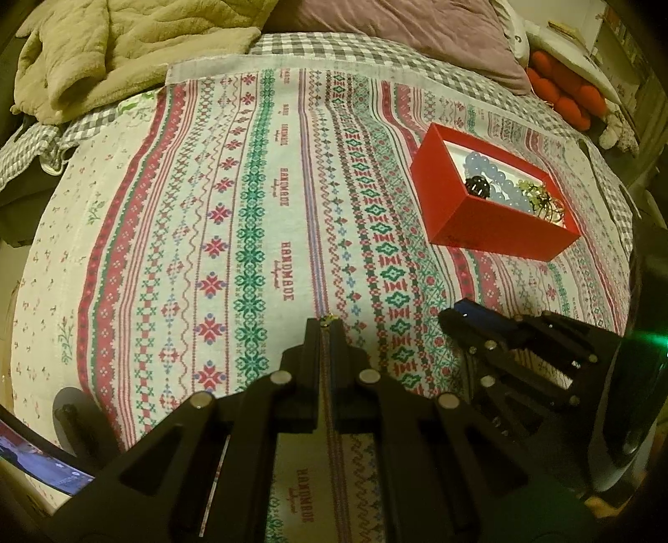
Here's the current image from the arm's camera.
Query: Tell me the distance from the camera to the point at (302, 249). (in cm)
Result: Approx. 17.0 centimeters.
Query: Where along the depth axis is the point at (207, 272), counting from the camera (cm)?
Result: Approx. 15.6 centimeters.
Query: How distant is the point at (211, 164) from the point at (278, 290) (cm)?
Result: Approx. 13.6 centimeters.
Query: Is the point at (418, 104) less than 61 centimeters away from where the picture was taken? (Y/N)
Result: Y.
